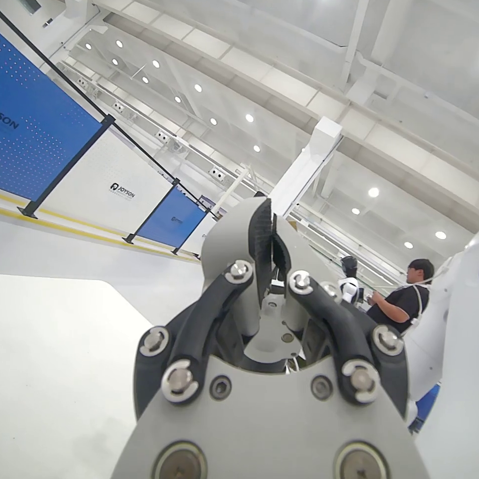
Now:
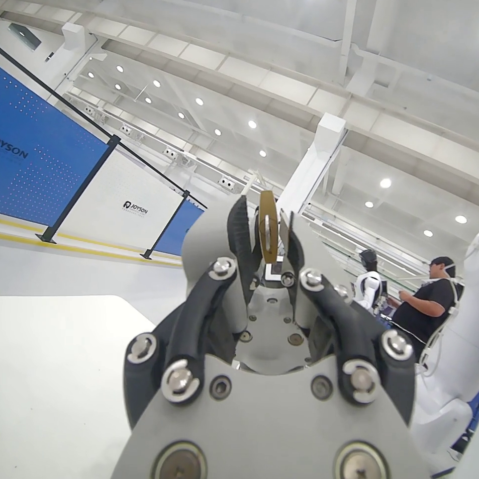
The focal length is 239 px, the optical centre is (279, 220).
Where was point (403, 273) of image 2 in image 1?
[380, 281]
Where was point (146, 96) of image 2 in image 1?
[143, 75]
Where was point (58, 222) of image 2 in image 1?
[42, 197]
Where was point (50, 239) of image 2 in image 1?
[32, 214]
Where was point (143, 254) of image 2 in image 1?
[125, 238]
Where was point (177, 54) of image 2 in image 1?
[180, 38]
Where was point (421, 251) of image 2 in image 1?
[400, 262]
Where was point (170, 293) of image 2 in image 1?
[151, 281]
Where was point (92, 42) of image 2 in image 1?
[94, 13]
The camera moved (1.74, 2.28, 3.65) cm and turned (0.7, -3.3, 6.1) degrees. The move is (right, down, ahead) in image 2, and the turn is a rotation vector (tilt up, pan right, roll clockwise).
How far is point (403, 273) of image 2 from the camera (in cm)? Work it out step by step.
Same point in image 1: (380, 281)
Lens distortion: small
Without the rotation = (380, 281) rotated by (-0.7, 3.3, -6.1) degrees = (403, 274)
Disparity in y = 274 − 273 = 1 px, too small to triangulate
Depth by eye ≈ 889.5 cm
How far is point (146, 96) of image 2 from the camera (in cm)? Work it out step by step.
Same point in image 1: (143, 75)
Lens distortion: too large to triangulate
Depth by eye ≈ 965.1 cm
